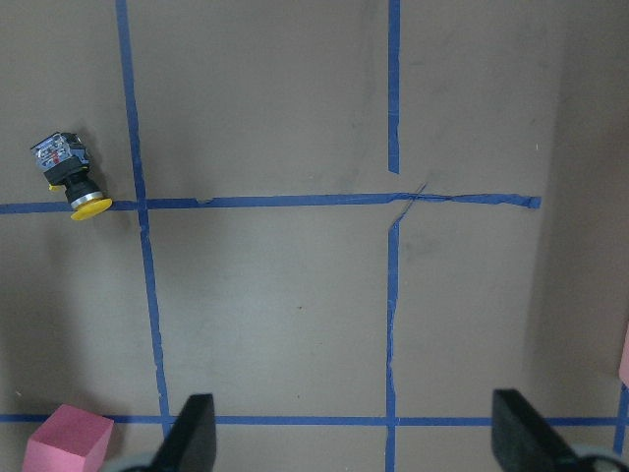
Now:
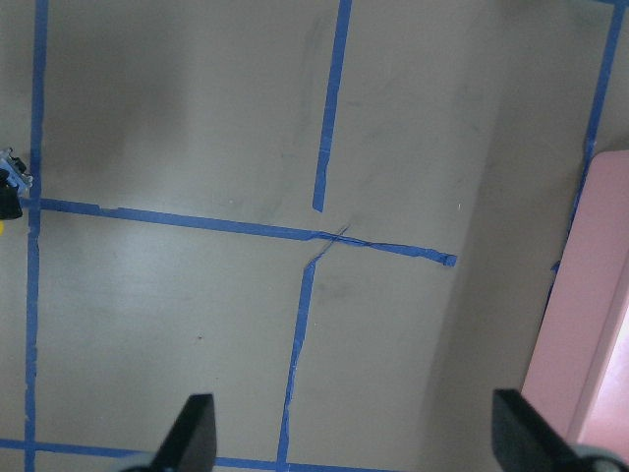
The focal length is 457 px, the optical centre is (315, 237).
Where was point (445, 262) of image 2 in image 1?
[529, 205]
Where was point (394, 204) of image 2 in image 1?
[469, 154]
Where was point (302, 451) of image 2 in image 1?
[409, 405]
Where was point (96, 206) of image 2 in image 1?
[194, 199]
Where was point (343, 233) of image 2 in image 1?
[422, 191]
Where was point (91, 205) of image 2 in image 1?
[189, 199]
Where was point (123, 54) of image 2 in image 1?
[198, 57]
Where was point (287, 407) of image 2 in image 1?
[389, 364]
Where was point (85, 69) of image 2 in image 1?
[167, 77]
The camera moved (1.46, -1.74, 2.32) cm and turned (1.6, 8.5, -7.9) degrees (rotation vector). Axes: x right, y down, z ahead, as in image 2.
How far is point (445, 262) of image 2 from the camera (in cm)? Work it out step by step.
In image 1: (529, 205)
Lens distortion: small
Without the rotation = (529, 205) rotated by (-1.6, -8.5, 7.9) degrees = (453, 243)
Shift in y = 243 - 262 = -19 px
Pixels from centre = 243 - 237 = 6 px
Depth = (focal length · move down - pixels from centre · move ahead) / shift = (457 · (-1.74) - 6 · 2.32) / (-19) = (-795.18 - 13.92) / (-19) = -809.1 / (-19) = 42.6 cm
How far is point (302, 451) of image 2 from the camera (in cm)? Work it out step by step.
In image 1: (409, 405)
Lens distortion: small
Without the rotation = (409, 405) rotated by (-1.6, -8.5, 7.9) degrees = (316, 424)
Shift in y = 424 - 451 = -27 px
Pixels from centre = 424 - 237 = 187 px
Depth = (focal length · move down - pixels from centre · move ahead) / shift = (457 · (-1.74) - 187 · 2.32) / (-27) = (-795.18 - 433.84) / (-27) = -1229.02 / (-27) = 45.5 cm
